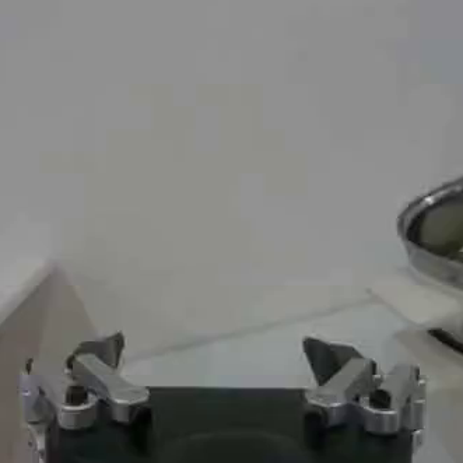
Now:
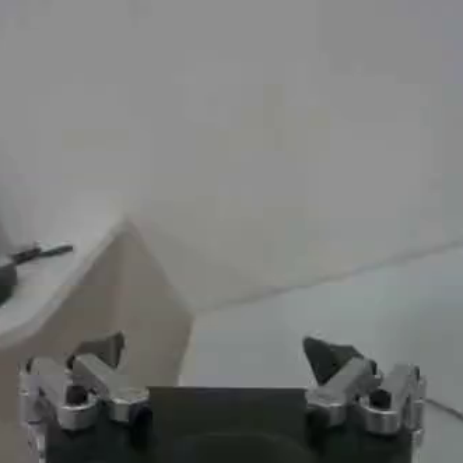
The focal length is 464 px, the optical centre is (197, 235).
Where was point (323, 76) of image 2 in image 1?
[252, 134]
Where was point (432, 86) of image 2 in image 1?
[353, 150]
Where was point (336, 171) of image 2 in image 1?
[263, 225]
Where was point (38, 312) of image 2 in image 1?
out of view
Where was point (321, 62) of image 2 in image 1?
[250, 121]
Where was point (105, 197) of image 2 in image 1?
[32, 240]
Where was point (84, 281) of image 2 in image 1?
[6, 325]
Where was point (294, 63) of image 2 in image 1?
[225, 120]
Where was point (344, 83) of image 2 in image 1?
[272, 142]
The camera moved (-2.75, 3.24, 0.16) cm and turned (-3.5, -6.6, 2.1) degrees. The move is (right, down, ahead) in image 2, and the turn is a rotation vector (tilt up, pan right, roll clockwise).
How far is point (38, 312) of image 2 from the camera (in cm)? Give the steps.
Same point in image 1: out of view, so can't triangulate
Estimated depth ≈ 46.9 cm
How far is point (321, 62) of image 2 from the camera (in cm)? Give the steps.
Same point in image 1: (250, 121)
Lens distortion: small
Corrected for the turn = (250, 121) rotated by (3.5, 6.6, -2.1) degrees = (302, 85)
Disparity in y = 85 - 62 = 23 px
Pixels from centre = 85 - 235 = -150 px
Depth = (focal length × move down - pixels from centre × move ahead) / disparity = (464 × 3.24 - (-150) × 0.16) / 23 = (1503.36 - (-24)) / 23 = 1527.36 / 23 = 66.4 cm
